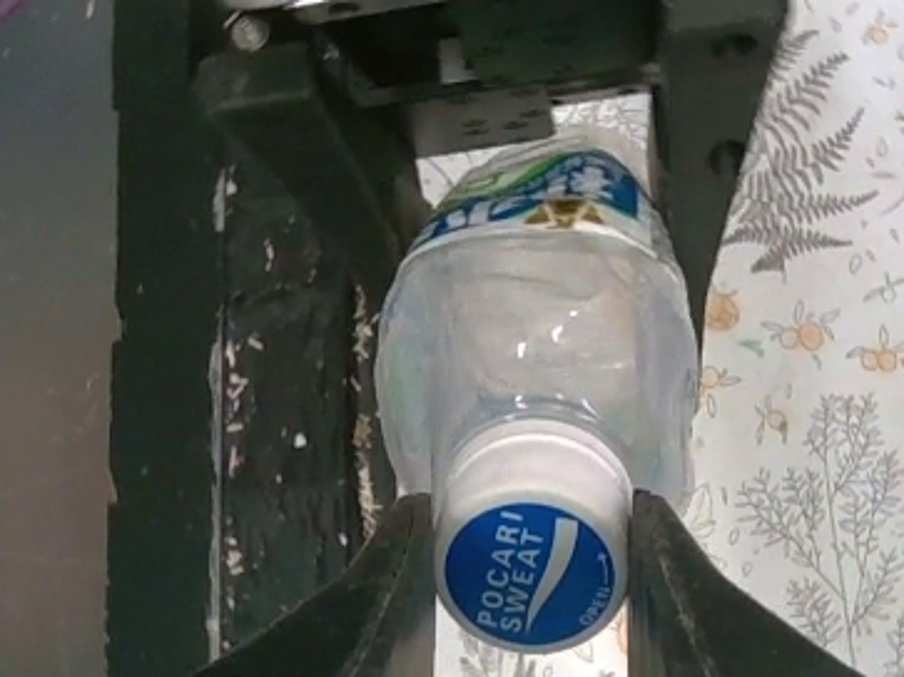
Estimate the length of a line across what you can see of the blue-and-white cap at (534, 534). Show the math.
Physical size ≈ 3.4 cm
Edge pixels: (534, 419), (534, 650)
Size in pixels = 650 - 419 = 231 px
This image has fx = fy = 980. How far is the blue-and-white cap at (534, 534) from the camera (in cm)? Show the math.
Distance = focal length * physical size / size in pixels = 980 * 3.4 / 231 = 14.4 cm
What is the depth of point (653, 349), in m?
0.18
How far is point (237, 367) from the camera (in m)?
0.48
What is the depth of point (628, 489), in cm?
14.7
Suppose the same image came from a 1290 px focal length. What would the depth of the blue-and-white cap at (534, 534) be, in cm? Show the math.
Distance = focal length * physical size / size in pixels = 1290 * 3.4 / 231 = 19.0 cm
